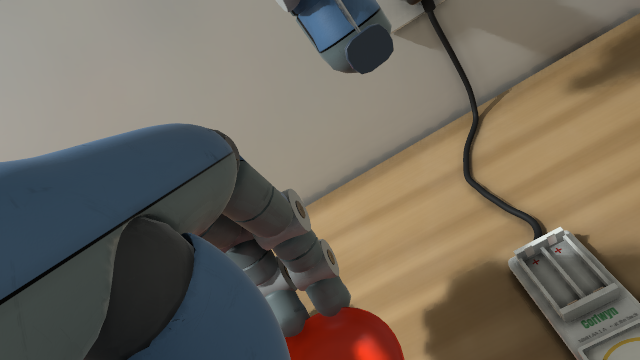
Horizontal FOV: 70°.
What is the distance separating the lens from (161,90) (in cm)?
45.0

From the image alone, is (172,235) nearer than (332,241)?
Yes

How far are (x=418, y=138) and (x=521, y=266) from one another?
227 mm

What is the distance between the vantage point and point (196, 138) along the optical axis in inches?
6.63

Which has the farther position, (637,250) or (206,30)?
(206,30)

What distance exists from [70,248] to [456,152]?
43.9 centimetres

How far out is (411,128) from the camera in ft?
1.738

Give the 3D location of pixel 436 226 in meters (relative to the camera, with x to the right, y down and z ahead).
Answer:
(0.108, 0.043, 0.428)

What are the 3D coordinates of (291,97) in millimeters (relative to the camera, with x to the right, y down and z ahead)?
(-30, -86, 480)

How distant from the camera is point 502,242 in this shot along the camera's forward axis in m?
0.382

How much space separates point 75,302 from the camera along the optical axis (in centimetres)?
8.9

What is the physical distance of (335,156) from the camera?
1.743ft

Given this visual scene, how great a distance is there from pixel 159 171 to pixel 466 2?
41.6 centimetres

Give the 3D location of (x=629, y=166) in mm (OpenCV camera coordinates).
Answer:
(250, -11, 371)

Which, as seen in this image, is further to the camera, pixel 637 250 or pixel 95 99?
pixel 95 99

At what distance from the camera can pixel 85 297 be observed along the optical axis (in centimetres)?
9.2

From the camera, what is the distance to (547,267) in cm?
33.5

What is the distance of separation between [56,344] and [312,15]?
0.123 m

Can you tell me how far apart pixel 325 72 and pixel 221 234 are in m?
0.265

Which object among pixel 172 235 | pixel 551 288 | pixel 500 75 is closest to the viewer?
pixel 172 235

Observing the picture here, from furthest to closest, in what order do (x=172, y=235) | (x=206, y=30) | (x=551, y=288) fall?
(x=206, y=30) > (x=551, y=288) > (x=172, y=235)

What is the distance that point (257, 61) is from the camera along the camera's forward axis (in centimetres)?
45.2

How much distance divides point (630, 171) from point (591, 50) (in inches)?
7.10
